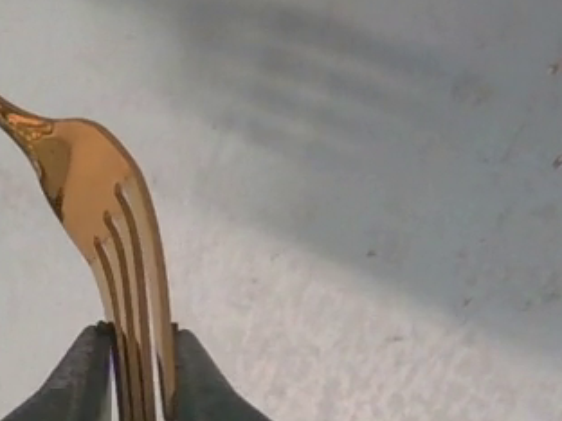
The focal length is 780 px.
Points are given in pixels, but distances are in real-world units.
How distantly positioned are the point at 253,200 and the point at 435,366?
0.179 ft

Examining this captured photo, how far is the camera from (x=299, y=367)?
187 millimetres

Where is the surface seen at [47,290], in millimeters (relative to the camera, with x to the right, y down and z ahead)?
(-64, 22, 206)

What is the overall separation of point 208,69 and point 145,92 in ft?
0.057

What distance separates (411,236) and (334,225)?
1.7 cm

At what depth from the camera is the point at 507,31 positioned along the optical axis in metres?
0.162

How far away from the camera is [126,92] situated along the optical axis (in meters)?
0.189

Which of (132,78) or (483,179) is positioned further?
(132,78)

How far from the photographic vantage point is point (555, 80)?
161mm

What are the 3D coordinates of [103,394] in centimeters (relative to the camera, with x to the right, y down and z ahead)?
(-2.7, 2.8, 11.6)

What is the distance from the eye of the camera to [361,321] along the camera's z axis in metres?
0.180

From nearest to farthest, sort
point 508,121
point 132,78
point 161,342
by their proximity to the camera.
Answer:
point 161,342 → point 508,121 → point 132,78

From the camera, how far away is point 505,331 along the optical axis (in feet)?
0.561

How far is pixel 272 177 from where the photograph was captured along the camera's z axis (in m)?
0.181

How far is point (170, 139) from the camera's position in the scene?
188mm

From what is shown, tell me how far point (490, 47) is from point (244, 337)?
84mm

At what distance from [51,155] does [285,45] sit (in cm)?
5.8

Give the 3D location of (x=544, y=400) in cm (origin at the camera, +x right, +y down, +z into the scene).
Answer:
(5.4, 4.0, 17.1)

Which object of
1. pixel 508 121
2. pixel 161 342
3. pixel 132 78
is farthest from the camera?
pixel 132 78

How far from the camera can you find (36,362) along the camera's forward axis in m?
0.211

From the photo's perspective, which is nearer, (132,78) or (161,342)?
(161,342)

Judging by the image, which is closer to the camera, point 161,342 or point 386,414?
point 161,342
